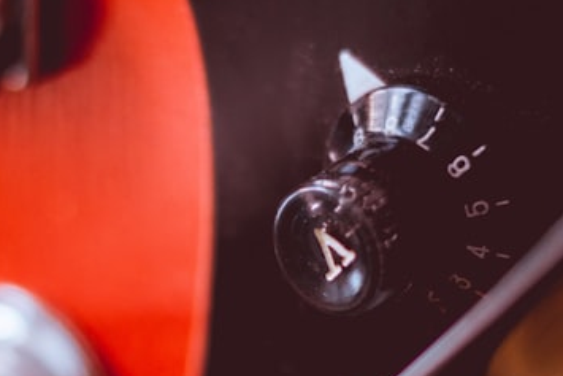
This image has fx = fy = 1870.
Query: the depth at the guitar control knob seen at (363, 205)? (in millimeters)
Result: 206
Query: Estimate, in the real 3D scene, the distance from pixel (397, 249) to the guitar control knob seen at (363, 205). (in millimeters)
Result: 7
Query: Where along the depth axis is pixel (143, 161), counting from the camera? (in millimeters)
Result: 241
